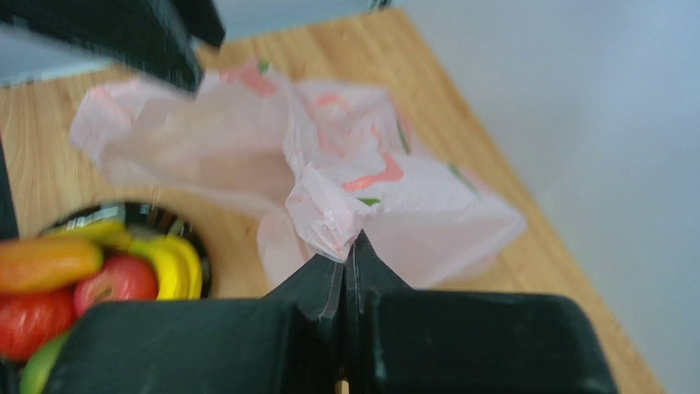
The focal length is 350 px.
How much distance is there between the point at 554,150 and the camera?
0.52m

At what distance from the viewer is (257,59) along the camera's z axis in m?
0.61

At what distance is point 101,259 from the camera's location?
358 millimetres

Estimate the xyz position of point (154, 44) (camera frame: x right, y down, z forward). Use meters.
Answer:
(-0.069, -0.055, 0.126)

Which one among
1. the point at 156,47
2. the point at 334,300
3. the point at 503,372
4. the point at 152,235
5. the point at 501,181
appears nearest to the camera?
the point at 503,372

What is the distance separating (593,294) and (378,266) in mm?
595

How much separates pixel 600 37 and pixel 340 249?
477mm

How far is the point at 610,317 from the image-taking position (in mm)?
530

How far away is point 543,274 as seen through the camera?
1.774ft

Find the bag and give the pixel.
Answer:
(328, 213)

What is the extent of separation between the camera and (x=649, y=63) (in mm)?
381

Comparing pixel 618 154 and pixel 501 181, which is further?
pixel 501 181

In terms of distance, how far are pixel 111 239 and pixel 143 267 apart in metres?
0.05

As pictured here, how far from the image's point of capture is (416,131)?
1.994 feet

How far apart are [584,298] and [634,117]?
280mm

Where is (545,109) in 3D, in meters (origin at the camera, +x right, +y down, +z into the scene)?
(0.294, -0.126, 0.514)

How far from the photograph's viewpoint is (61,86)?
1.738 feet

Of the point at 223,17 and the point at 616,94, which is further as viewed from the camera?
the point at 223,17
